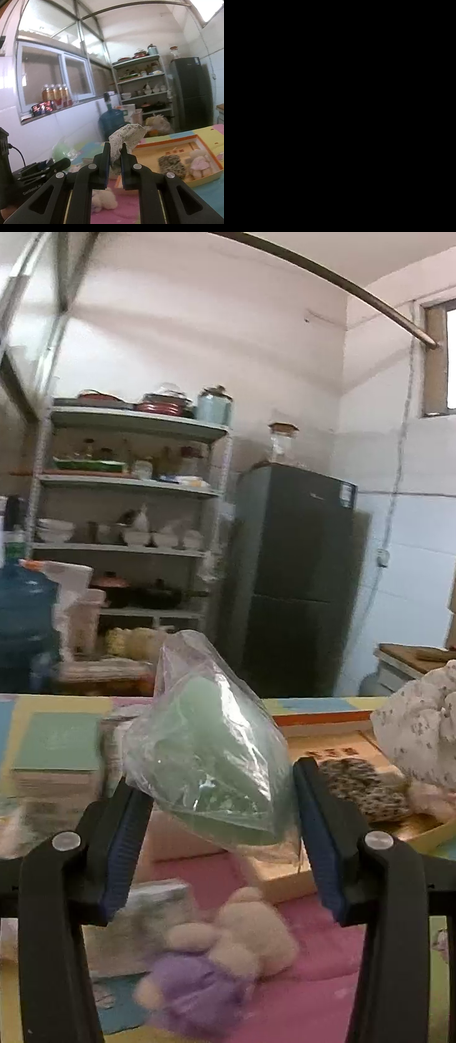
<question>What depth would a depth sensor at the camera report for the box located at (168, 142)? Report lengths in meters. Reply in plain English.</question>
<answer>Maybe 0.37 m.</answer>
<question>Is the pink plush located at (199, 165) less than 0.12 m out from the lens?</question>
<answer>no</answer>
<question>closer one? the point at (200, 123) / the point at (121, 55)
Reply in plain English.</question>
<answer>The point at (200, 123), I think.</answer>
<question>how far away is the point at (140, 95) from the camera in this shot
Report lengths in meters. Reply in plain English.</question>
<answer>Roughly 2.07 m.</answer>
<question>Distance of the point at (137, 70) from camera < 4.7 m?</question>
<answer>yes</answer>
